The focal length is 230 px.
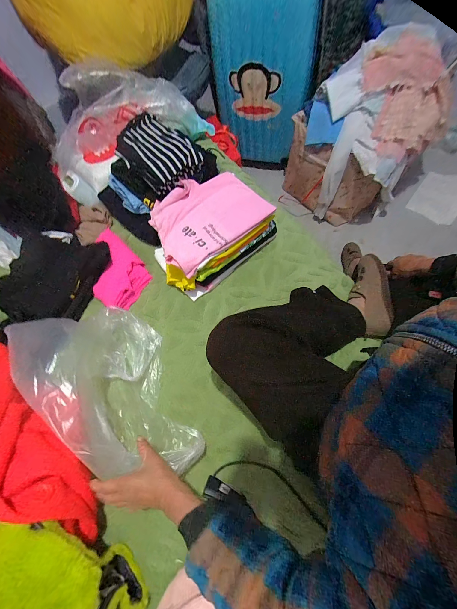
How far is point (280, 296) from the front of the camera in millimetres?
590

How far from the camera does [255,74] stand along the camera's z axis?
0.986m

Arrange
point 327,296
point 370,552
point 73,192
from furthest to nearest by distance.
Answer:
point 73,192
point 327,296
point 370,552

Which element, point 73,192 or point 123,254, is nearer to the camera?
point 123,254

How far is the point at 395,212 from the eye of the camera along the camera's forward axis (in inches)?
44.40

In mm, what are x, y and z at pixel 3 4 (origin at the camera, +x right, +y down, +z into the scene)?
(-909, -1199, 1037)

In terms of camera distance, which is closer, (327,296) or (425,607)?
(425,607)

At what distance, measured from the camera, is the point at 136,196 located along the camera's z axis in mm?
641

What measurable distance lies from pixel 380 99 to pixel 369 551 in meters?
1.138

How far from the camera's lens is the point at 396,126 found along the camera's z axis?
81.3 centimetres

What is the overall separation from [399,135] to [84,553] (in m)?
1.331

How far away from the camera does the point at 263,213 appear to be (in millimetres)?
592

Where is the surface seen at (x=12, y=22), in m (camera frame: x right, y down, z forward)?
(-0.917, -1.185, 1.083)

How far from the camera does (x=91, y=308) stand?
2.111 ft

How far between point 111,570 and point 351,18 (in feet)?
5.498

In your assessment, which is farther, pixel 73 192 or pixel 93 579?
pixel 73 192

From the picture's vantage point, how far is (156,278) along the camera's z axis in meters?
0.658

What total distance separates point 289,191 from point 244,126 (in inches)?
14.61

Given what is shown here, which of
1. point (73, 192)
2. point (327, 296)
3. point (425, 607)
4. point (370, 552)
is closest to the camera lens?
point (425, 607)

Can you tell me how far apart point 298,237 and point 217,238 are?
270 mm

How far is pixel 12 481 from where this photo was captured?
1.148ft

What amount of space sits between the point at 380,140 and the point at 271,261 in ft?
2.026

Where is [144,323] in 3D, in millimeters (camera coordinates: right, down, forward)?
(-218, 54, 597)
